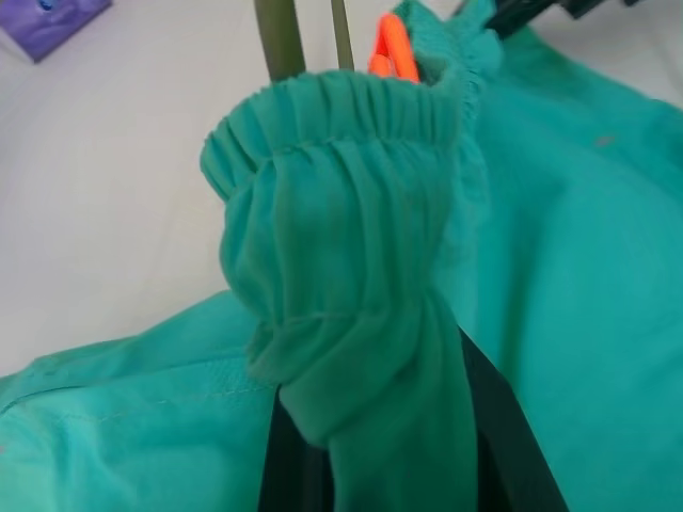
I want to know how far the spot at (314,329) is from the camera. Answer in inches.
approximately 2.4 in
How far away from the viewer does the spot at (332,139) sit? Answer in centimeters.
approximately 6.2 cm
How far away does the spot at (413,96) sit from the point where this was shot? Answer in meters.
approximately 0.066 m
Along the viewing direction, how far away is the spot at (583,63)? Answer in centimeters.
approximately 24.0 cm
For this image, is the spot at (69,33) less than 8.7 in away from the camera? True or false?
false
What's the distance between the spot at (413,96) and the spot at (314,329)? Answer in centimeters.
approximately 3.9 cm
